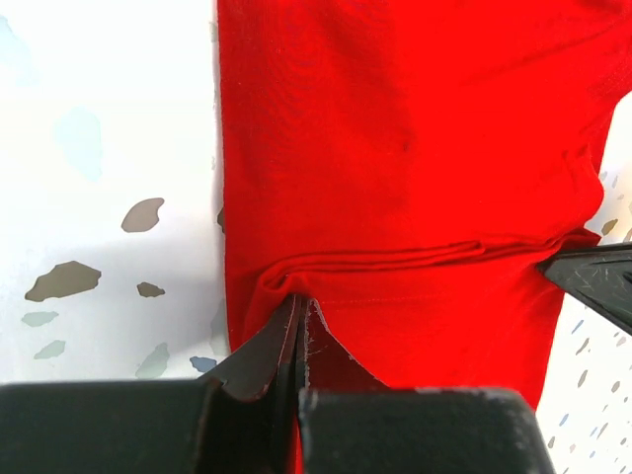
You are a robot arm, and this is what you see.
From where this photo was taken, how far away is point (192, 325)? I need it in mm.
138 mm or so.

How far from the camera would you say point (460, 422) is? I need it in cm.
Point (460, 422) sits about 3.1 cm away.

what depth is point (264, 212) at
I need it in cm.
Estimated at 13.1 cm.

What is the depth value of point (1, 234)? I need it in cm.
Its depth is about 10.1 cm.

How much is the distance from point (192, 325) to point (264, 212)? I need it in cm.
Around 4.9 cm, point to point.

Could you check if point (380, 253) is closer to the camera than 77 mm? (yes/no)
No.

